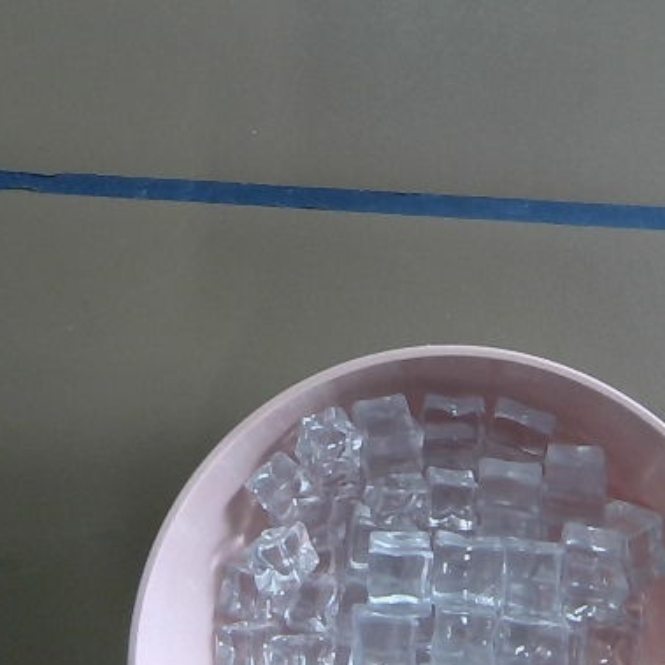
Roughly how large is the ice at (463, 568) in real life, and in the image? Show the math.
Real span: about 2.4 cm
Opposite edges: (434, 567), (502, 571)
Span in the image = sqrt((502 - 434)^2 + (571 - 567)^2) = 68 px
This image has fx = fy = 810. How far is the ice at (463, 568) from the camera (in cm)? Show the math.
Depth = focal length * real span / span in the image = 810 * 2.4 / 68 = 28.6 cm
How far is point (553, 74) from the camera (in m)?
0.361
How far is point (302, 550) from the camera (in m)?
0.299
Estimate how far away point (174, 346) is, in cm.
36.3
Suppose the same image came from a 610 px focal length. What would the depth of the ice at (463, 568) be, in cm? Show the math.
Depth = focal length * real span / span in the image = 610 * 2.4 / 68 = 21.5 cm
